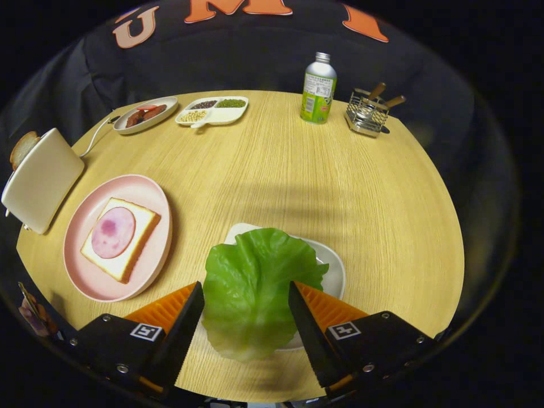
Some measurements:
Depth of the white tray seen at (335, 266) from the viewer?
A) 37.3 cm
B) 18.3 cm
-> B) 18.3 cm
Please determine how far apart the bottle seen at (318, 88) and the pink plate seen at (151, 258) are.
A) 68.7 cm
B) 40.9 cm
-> B) 40.9 cm
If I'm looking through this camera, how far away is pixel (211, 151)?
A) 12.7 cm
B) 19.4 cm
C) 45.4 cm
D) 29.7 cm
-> D) 29.7 cm
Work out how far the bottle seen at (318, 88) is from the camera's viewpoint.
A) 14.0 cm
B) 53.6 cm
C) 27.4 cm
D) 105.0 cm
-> C) 27.4 cm
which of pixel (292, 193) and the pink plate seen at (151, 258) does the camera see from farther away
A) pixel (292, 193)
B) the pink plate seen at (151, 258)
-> A) pixel (292, 193)
